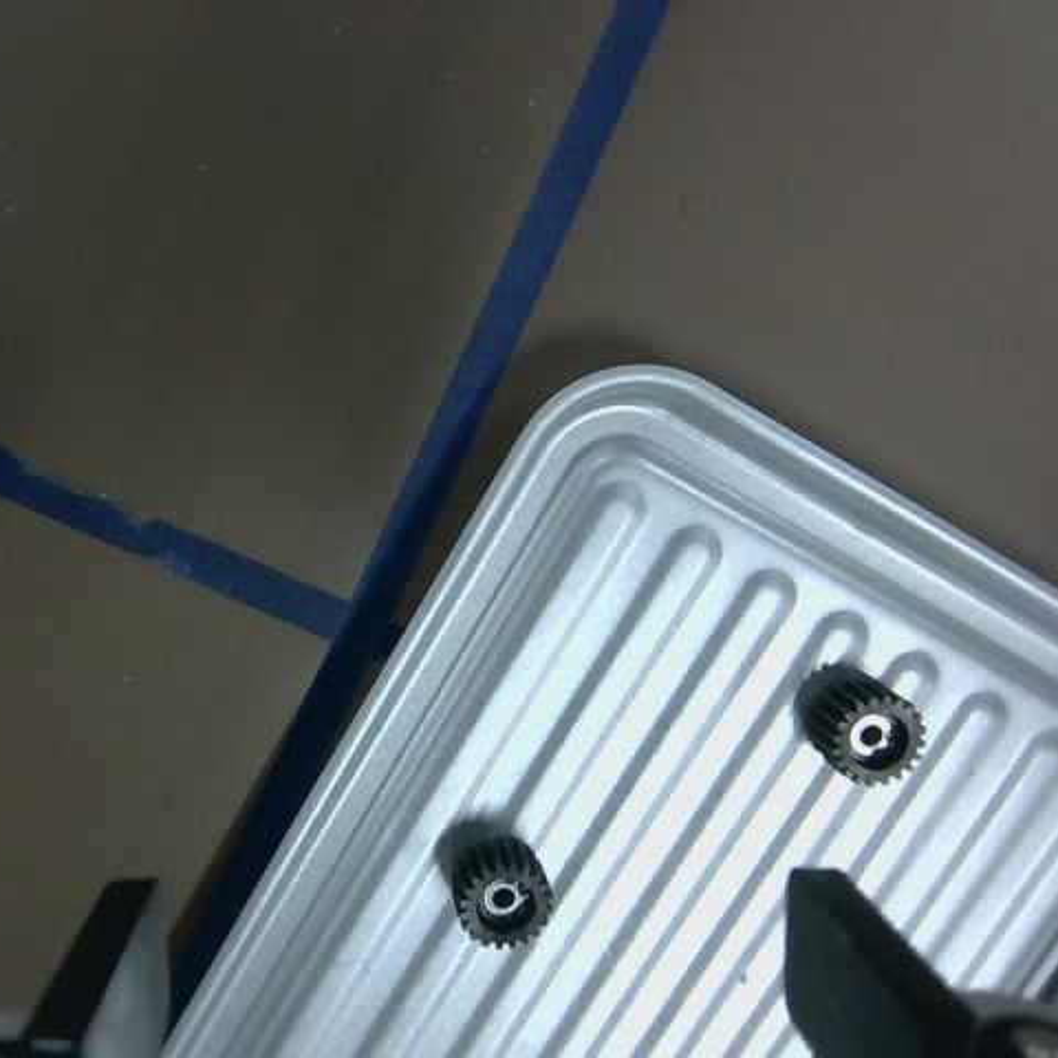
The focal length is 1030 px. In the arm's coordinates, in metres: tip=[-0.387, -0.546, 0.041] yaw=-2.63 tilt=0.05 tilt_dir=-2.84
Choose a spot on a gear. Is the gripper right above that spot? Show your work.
Gear: pixel (503, 893)
Spot straight below the gripper: (432, 749)
Offset right in the image ≈ 0.015 m
Offset up in the image ≈ -0.033 m
Image right, in the arm's axes = (cos(yaw), sin(yaw)) = (cos(-2.63), sin(-2.63)) = (-0.872, -0.490)
Image up, in the arm's axes = (-sin(yaw), cos(yaw)) = (0.490, -0.872)
Move = offset right · image right + offset up · image up = 0.015 · (-0.872, -0.490) + (-0.033) · (0.490, -0.872) = (-0.029, 0.021) m
Target = tip + move = (-0.387, -0.546) + (-0.029, 0.021) = (-0.416, -0.525) m
Length of the move = √((-0.029)² + 0.021²) = 0.036 m
Lined up (within 0.02 m)? 0.036 ≥ 0.02, so no
